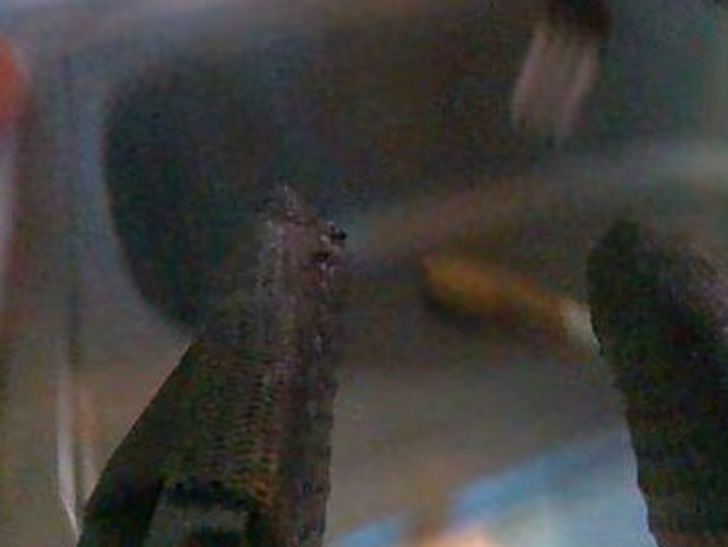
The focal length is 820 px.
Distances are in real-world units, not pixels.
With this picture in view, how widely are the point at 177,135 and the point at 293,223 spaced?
0.376m

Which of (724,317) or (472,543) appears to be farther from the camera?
(472,543)

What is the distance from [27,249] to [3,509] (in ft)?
0.415

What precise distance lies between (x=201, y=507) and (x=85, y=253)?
0.792 ft

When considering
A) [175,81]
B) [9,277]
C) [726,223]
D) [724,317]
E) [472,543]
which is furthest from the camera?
[726,223]

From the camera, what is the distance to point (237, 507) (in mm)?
62

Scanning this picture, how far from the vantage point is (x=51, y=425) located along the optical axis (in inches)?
8.23

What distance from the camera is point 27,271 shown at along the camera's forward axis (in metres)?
0.278

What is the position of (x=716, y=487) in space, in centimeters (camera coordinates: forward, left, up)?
(6.9, -3.0, -1.8)

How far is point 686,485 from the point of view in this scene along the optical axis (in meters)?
0.074

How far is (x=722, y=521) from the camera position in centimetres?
6.8

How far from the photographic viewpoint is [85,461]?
0.197 meters

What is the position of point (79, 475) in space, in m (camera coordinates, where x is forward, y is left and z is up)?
(0.193, 0.065, -0.046)

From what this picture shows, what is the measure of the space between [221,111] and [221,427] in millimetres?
425

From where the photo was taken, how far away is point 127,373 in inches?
8.91

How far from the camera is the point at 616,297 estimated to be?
0.308ft

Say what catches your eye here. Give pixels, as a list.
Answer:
- fork (558,73)

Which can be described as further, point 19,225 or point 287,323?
point 19,225
